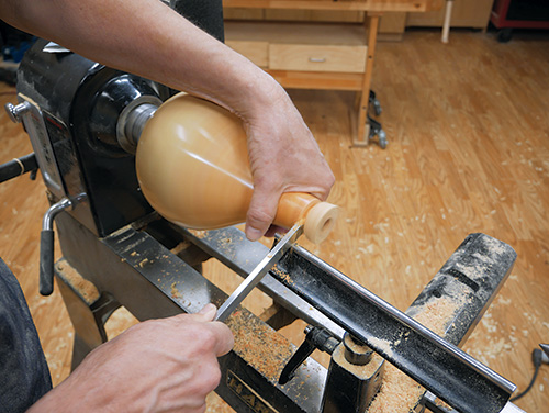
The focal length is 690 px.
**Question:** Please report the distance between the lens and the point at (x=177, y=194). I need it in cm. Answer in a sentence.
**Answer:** From where the picture was taken, the point at (x=177, y=194) is about 150 cm away.

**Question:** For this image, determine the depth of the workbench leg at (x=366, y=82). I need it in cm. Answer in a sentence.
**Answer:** The z-distance from the camera to the workbench leg at (x=366, y=82) is 303 cm.

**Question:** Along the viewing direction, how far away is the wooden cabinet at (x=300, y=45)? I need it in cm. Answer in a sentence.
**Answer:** In camera coordinates, the wooden cabinet at (x=300, y=45) has a depth of 299 cm.

